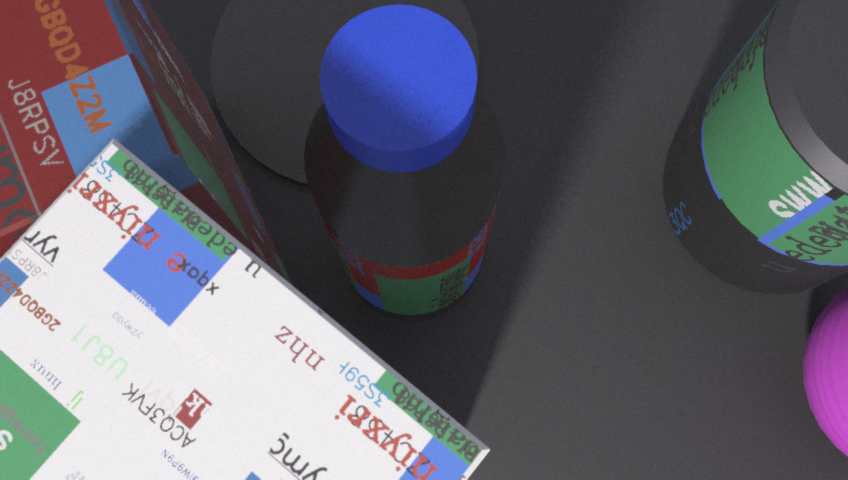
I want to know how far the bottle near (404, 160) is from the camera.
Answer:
7.0 in
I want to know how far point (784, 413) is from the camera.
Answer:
12.3 in
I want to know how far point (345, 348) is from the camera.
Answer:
5.0 in
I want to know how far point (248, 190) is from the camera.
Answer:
12.9 in
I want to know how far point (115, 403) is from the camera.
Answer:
4.9 in
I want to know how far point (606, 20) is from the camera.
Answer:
13.6 in
